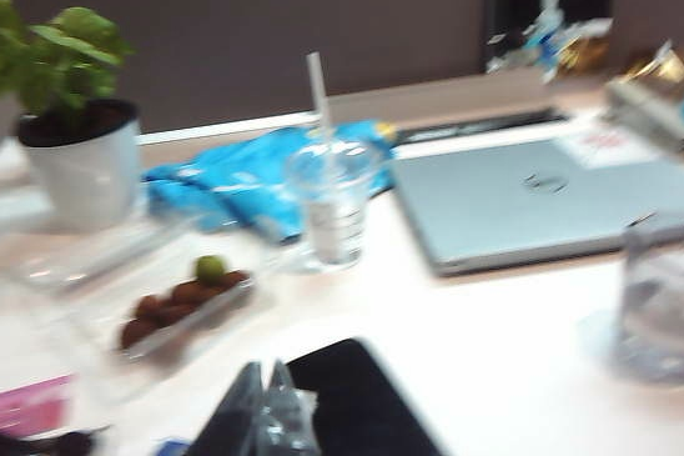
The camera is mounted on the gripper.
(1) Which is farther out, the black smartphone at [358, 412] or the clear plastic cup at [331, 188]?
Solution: clear plastic cup
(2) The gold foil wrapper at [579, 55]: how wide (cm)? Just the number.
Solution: 5.7
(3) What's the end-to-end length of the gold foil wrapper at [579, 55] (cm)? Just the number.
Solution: 8.2
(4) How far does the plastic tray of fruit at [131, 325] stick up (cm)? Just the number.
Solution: 5.9
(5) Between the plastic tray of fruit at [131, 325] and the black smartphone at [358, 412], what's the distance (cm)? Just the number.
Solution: 20.5
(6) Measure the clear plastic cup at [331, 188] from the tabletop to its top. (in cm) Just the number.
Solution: 11.2
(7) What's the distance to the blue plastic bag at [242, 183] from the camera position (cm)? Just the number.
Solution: 67.6
